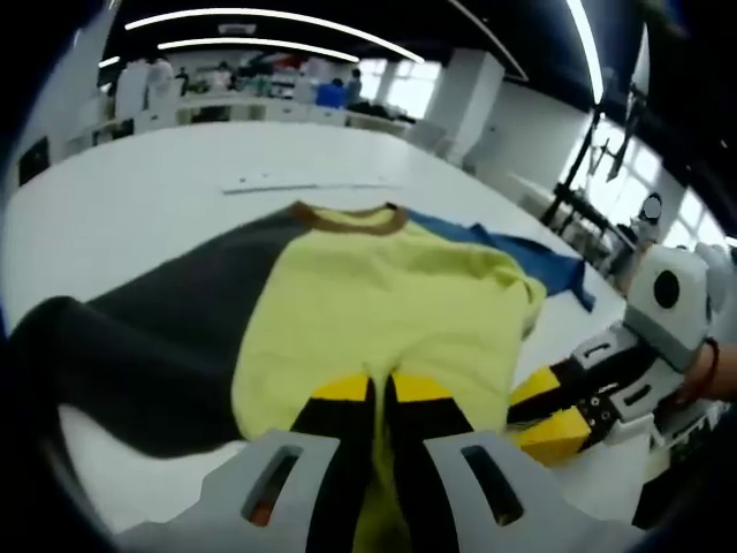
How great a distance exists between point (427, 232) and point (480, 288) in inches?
3.58

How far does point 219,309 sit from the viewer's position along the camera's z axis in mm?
120

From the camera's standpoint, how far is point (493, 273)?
0.23 m

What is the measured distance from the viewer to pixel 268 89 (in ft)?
12.30

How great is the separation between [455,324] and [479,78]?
4545mm

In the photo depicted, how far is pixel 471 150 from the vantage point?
382.3 cm

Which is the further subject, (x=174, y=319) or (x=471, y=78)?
(x=471, y=78)

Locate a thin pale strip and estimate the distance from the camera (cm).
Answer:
[276, 187], 26.9 cm

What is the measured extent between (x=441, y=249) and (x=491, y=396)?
0.14m

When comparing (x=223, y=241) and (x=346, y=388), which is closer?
(x=346, y=388)

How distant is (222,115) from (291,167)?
4513 millimetres

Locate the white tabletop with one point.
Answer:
(150,184)

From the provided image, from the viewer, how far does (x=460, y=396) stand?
10.0cm

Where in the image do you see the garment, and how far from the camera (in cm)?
(380, 300), 16.8 cm

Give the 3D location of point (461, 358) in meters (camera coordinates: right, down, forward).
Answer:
(0.045, 0.047, 0.120)

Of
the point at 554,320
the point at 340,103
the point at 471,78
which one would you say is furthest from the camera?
the point at 471,78

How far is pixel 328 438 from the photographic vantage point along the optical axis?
0.06m

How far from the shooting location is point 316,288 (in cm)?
15.8

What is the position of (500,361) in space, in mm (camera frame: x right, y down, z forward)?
(70, 51, 120)

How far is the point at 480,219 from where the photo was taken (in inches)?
15.55
